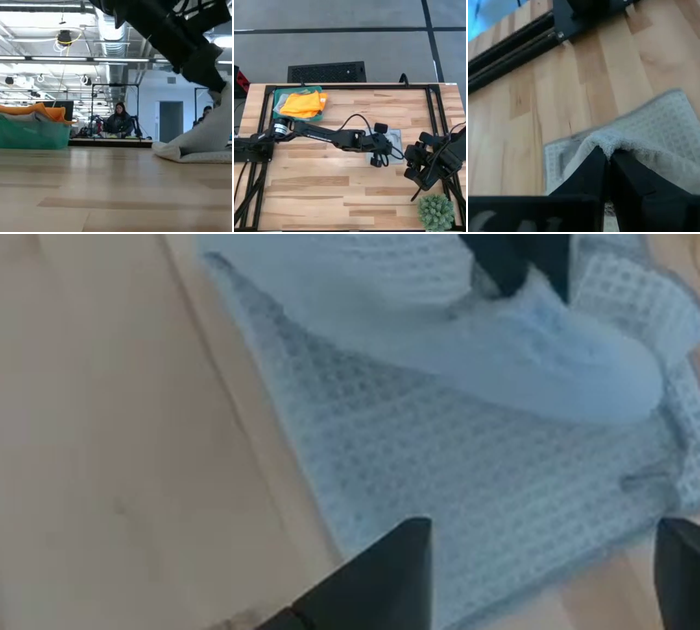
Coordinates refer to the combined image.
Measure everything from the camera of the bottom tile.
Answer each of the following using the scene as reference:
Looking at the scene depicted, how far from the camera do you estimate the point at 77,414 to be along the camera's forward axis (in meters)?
0.279

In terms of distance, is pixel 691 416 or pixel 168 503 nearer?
pixel 168 503

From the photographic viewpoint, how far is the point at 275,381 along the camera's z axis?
288mm

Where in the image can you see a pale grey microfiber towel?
[498,418]

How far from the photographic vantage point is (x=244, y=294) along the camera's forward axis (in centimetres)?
29.5

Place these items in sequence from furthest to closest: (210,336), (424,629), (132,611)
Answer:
(210,336) → (132,611) → (424,629)

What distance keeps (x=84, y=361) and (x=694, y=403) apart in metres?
0.255

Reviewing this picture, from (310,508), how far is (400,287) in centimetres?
9.8

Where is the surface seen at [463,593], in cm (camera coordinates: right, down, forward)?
(4.5, 6.3, 27.4)

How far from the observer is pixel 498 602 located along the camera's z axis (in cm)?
27.4

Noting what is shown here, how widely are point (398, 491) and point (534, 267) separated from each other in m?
0.133

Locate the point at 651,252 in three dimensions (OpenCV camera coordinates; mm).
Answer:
(144, -86, 319)

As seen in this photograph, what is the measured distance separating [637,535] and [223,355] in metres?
0.185

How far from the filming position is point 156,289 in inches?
11.51

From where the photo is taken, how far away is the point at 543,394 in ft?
0.656

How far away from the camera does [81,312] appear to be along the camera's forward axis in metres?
0.288

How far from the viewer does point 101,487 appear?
273mm

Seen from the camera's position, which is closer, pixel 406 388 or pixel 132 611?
pixel 132 611
